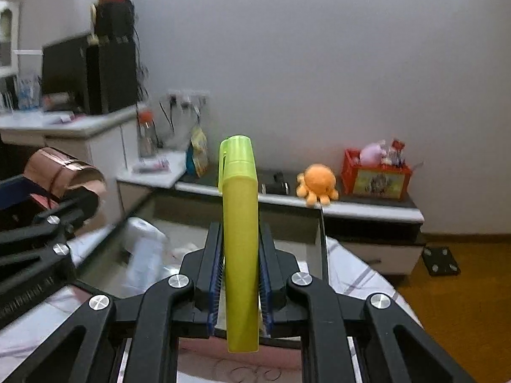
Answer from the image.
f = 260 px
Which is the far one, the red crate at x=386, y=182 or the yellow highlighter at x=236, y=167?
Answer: the red crate
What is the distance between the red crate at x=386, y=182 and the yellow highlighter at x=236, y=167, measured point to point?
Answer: about 46 in
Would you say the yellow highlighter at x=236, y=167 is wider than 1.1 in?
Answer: no
